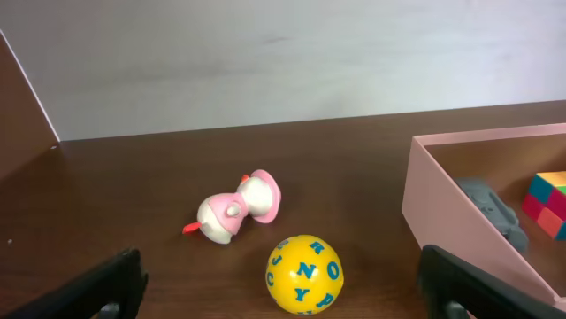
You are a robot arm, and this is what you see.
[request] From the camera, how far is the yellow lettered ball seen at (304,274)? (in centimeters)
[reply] Somewhere near 22.6 cm.
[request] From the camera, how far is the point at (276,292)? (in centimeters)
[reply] Somewhere near 23.5 cm.
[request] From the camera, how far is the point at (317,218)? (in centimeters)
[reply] Somewhere near 35.7 cm.
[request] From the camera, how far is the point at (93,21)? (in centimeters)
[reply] Somewhere near 55.0 cm.
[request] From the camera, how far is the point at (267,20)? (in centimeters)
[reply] Somewhere near 53.0 cm.
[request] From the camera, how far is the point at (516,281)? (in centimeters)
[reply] Somewhere near 16.7 cm.
